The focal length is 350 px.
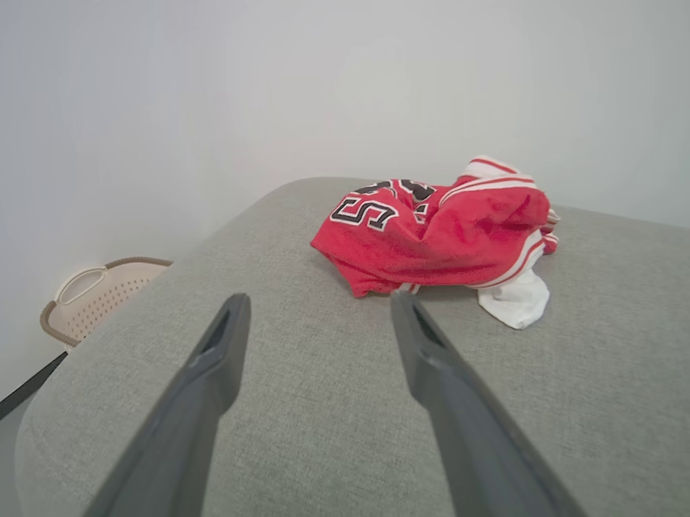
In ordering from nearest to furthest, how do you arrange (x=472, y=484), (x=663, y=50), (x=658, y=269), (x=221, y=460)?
(x=472, y=484) → (x=221, y=460) → (x=658, y=269) → (x=663, y=50)

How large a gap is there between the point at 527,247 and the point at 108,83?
0.801 metres

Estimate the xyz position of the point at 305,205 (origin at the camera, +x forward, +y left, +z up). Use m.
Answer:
(0.480, 0.055, 0.074)

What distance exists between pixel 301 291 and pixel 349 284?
0.159ft

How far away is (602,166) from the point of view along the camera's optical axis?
59.6 cm

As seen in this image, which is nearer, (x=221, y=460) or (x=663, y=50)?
(x=221, y=460)

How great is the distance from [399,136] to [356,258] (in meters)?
0.459

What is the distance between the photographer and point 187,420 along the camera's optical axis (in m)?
0.065

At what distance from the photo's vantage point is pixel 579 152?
23.48 inches

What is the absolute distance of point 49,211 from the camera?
0.643 metres

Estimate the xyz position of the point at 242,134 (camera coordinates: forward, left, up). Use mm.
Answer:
(791, 237, 287)

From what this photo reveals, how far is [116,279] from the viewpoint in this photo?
0.779 m

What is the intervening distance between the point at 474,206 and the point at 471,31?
1.415ft

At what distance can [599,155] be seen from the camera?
1.935 feet

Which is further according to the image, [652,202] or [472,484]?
[652,202]

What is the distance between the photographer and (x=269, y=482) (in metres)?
0.204

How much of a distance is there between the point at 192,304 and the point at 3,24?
60.7 centimetres

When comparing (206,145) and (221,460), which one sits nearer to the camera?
(221,460)

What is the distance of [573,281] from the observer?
324mm

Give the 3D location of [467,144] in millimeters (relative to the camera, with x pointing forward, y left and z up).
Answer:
(647, -221, 208)

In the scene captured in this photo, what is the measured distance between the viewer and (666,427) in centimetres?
21.8

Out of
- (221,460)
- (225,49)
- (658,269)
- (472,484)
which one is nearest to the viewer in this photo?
(472,484)

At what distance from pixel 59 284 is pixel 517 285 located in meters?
0.855
